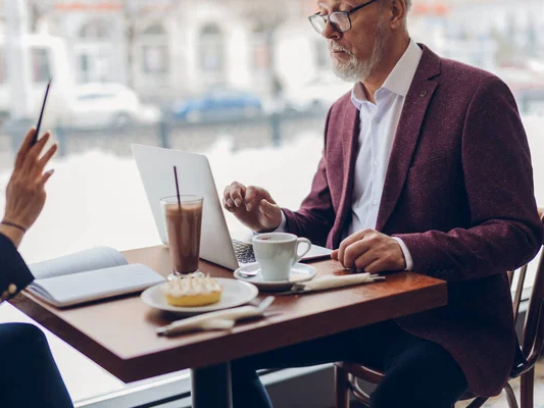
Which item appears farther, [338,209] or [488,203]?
[338,209]

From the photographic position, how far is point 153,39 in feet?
6.41

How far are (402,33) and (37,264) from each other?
0.98m

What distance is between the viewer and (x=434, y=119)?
1553mm

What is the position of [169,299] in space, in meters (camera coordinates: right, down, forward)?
(-0.16, 0.15, 1.11)

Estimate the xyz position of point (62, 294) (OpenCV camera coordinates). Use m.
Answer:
(-0.35, 0.15, 1.19)

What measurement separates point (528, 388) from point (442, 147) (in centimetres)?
71

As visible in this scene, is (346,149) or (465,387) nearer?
(465,387)

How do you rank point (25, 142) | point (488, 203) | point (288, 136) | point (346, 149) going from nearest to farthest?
point (25, 142) < point (488, 203) < point (346, 149) < point (288, 136)

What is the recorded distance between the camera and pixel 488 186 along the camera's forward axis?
4.76 ft

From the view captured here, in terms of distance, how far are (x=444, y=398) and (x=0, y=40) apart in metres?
1.33

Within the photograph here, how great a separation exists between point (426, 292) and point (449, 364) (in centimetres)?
28

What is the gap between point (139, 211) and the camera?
2058mm

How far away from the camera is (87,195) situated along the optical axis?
77.7 inches

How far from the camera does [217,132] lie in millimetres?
2162

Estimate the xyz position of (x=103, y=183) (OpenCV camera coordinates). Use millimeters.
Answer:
(-468, -58, 1998)

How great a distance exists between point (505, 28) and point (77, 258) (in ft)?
7.46

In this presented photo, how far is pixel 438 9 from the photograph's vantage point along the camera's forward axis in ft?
9.02

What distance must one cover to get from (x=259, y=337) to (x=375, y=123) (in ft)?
2.76

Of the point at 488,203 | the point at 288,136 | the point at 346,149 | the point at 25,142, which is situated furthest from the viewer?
the point at 288,136

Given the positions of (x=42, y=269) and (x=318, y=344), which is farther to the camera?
(x=318, y=344)

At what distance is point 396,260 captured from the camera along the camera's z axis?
1331mm

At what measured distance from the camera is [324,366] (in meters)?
2.30
